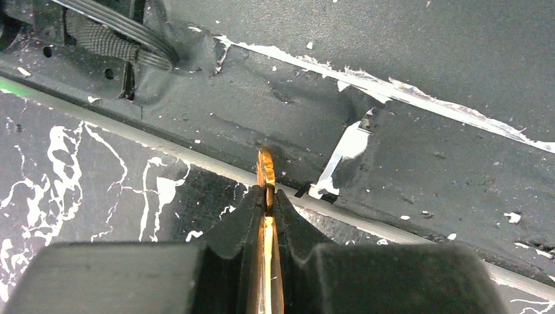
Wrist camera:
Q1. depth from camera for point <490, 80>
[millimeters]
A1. About 124 mm

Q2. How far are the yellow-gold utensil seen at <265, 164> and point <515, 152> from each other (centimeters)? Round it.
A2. About 12 cm

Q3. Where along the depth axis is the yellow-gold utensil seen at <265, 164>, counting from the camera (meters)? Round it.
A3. About 0.14 m

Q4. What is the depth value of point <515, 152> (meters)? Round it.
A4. About 0.13 m

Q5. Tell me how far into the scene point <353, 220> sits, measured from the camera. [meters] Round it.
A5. About 0.16 m

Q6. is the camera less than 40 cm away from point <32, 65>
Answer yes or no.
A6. Yes

